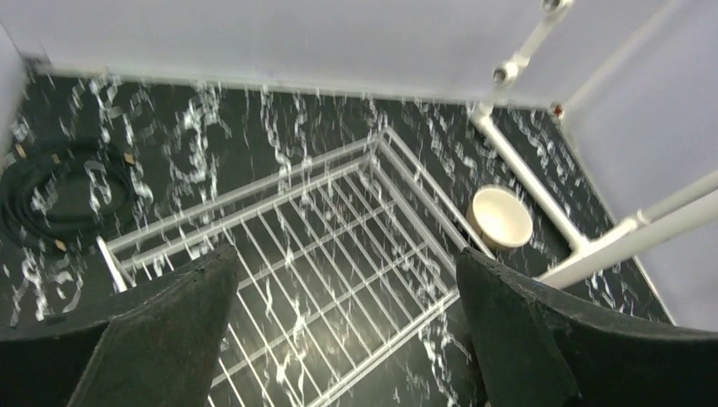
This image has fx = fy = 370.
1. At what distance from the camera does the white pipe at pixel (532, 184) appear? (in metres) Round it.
The white pipe at pixel (532, 184) appears at a camera distance of 0.76 metres.
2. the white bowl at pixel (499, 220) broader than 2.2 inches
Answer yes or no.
yes
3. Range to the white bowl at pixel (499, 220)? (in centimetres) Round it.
Seen from the camera, the white bowl at pixel (499, 220) lies at a depth of 65 centimetres.
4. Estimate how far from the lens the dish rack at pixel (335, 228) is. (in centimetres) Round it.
From where the picture was taken, the dish rack at pixel (335, 228) is about 60 centimetres away.
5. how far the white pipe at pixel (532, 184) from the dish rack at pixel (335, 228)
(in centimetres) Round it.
Measured point to point, the white pipe at pixel (532, 184) and the dish rack at pixel (335, 228) are 44 centimetres apart.
